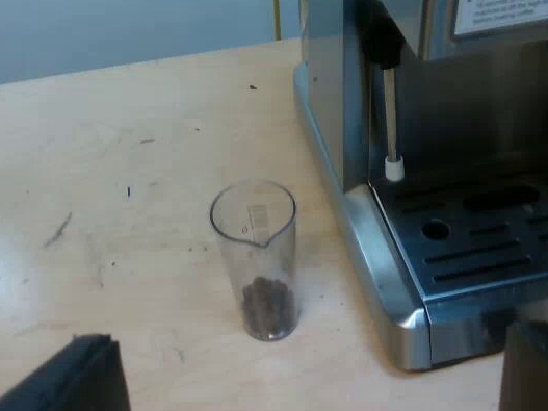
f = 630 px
Q: Range to the point at (156, 54) in millimetres? Roughly is fine. Don't use digits.
A: One thousand two hundred six millimetres
Q: If you stretched a string from the pale wooden worktop at (111, 176) straight to the metal drip tray at (505, 239), how long would it be in millimetres? Roughly is fine. Don't use digits.
A: Three hundred forty-three millimetres
Q: What depth does the camera see the espresso machine at (454, 94) at in millimetres? Roughly is fine. Don't use digits.
A: Four hundred twenty-two millimetres
Q: Report the depth value at the metal drip tray at (505, 239). Use millimetres. Roughly is fine. Don't use digits.
A: Four hundred fifteen millimetres
Q: Given the point at (431, 400) and the pale wooden worktop at (111, 176), return the one closer to the camera.
A: The point at (431, 400)
Q: I need to know if the point at (84, 212) is closer than 260 millimetres to the camera. True or false?
A: False
